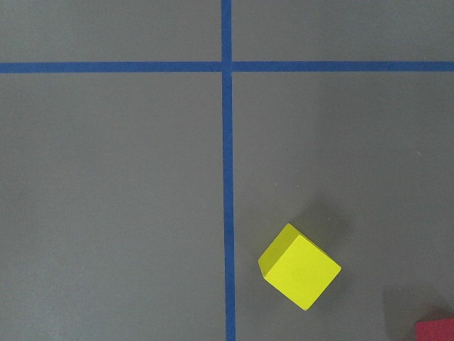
For a two-finger grasp, how wide is the yellow block @ x=294, y=264? -> approx. 6 cm
Ranking the red block @ x=440, y=329 and the yellow block @ x=294, y=264 by distance from the camera, which comes out farther? -> the red block
